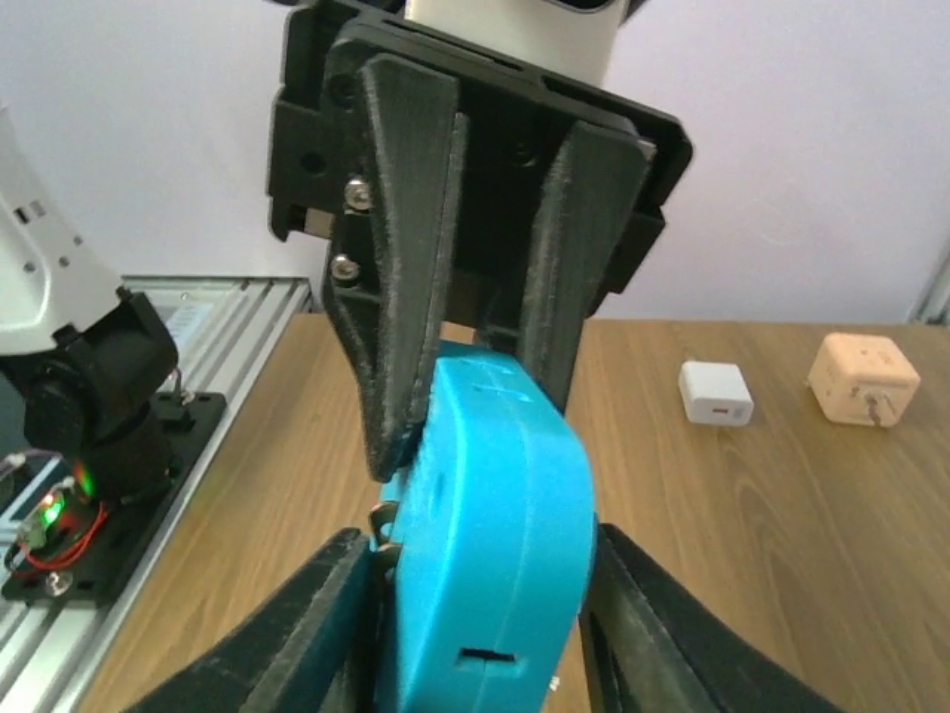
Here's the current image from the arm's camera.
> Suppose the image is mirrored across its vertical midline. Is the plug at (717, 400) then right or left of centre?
left
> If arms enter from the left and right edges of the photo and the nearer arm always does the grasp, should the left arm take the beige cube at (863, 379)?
no
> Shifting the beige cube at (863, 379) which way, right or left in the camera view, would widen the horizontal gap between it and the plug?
right
